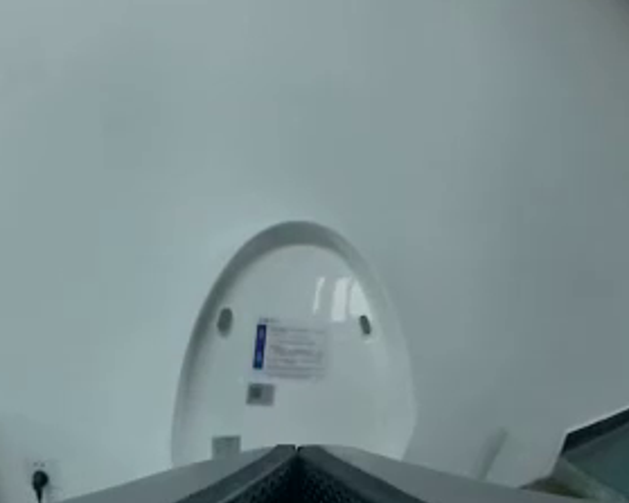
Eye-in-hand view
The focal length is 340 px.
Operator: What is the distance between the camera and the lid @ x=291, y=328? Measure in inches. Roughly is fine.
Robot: About 24 inches from the camera.
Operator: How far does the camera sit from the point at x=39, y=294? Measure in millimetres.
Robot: Depth: 519 millimetres.
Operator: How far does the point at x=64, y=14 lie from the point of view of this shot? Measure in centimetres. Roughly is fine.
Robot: 51 centimetres or so.
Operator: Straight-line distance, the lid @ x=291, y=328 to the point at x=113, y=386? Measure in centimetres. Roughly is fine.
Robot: 37 centimetres
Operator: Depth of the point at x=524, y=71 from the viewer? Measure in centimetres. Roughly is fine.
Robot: 86 centimetres or so.
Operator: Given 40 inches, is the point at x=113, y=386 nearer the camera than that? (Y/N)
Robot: Y
